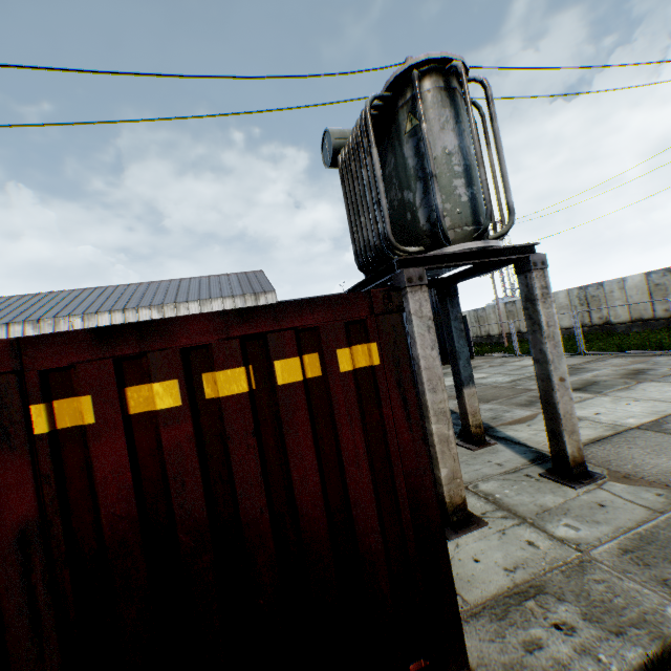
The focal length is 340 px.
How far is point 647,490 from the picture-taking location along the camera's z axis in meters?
4.50

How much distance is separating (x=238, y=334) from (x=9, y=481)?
1.40 meters

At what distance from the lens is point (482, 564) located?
12.1 feet

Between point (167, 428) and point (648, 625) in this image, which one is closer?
point (167, 428)

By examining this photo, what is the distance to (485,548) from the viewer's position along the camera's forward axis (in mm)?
3922

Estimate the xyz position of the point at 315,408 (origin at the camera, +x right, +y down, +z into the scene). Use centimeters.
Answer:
(-14, 50, 232)

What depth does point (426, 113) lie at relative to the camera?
4.96 m

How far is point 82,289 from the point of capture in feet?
162

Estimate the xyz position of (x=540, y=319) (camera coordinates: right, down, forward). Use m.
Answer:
(3.09, -0.25, 5.06)

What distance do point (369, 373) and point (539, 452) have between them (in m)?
5.55

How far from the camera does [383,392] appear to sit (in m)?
2.44

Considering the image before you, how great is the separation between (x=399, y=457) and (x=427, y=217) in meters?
3.86

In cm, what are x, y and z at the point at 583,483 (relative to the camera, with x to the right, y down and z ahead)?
(359, 215, 485)

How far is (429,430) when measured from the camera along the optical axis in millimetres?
4484

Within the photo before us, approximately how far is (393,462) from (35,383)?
226 cm

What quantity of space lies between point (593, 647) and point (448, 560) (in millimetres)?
1405

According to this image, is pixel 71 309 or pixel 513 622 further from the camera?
pixel 71 309

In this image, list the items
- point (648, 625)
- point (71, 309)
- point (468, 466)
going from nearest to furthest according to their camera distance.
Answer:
point (648, 625) → point (468, 466) → point (71, 309)

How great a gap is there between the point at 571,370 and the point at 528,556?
11837 millimetres

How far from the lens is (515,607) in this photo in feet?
10.1

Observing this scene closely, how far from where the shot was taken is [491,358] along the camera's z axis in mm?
21375

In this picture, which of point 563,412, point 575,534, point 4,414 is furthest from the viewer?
point 563,412

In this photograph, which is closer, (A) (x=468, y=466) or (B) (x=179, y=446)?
(B) (x=179, y=446)
